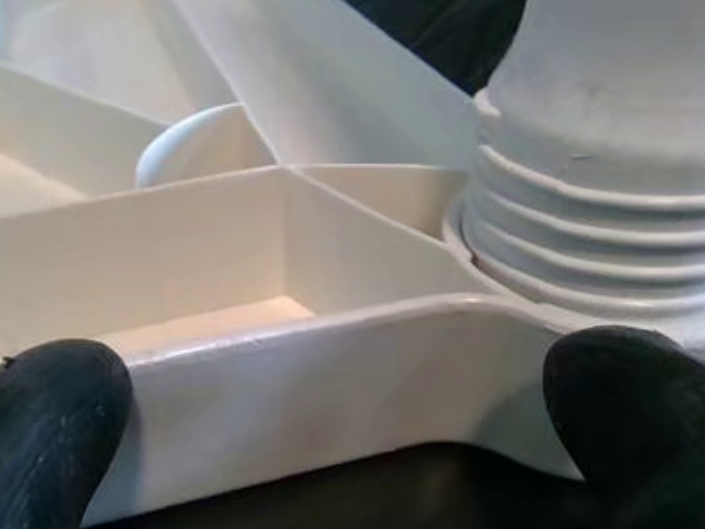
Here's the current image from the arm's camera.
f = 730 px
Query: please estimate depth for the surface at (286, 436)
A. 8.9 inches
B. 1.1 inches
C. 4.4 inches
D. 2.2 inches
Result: C.
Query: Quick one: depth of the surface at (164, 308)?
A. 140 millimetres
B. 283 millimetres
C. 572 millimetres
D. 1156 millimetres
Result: A.
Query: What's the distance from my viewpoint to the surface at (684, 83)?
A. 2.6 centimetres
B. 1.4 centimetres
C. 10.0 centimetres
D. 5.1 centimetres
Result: C.
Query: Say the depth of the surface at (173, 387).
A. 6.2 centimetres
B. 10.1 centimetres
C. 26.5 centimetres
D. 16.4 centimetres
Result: B.
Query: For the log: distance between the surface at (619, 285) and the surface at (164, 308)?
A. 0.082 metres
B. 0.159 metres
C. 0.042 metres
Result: A.
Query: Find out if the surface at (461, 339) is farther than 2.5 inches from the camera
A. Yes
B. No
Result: A.
